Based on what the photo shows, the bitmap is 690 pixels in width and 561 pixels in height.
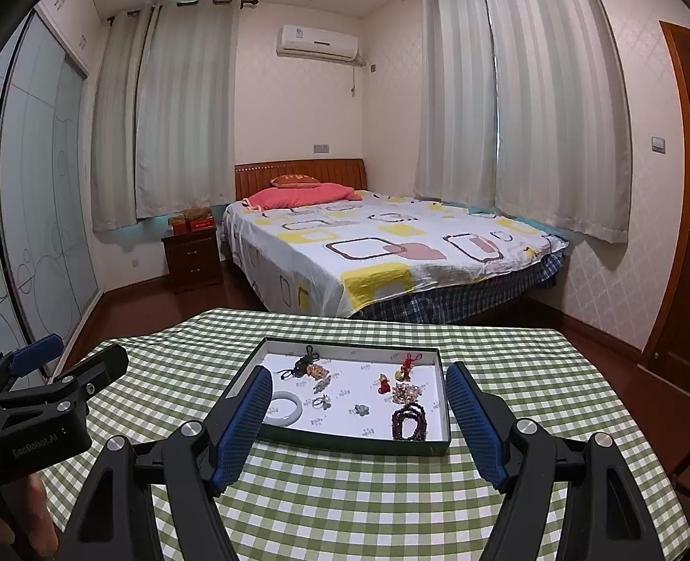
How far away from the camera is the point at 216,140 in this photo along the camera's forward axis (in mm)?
2131

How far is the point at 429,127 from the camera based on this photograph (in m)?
1.99

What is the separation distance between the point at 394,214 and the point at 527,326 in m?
1.03

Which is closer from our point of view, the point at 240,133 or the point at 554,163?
the point at 554,163

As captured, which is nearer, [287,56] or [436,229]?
[436,229]

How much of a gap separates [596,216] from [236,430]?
1.76 meters

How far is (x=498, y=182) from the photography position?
1662mm

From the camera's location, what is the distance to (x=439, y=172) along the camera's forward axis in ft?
6.87

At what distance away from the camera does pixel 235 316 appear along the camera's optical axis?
0.74 meters

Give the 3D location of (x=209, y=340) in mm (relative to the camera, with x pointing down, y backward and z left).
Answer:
(136, -621, 319)

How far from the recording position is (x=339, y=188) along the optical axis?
2.45 metres

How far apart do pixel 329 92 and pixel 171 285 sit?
8.056ft

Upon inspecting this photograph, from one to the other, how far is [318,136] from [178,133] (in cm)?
140.2

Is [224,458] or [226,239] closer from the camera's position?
[224,458]

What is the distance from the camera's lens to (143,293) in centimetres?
214.4

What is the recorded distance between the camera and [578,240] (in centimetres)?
127.0

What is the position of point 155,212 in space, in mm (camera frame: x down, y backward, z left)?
(-583, -2015, 1588)
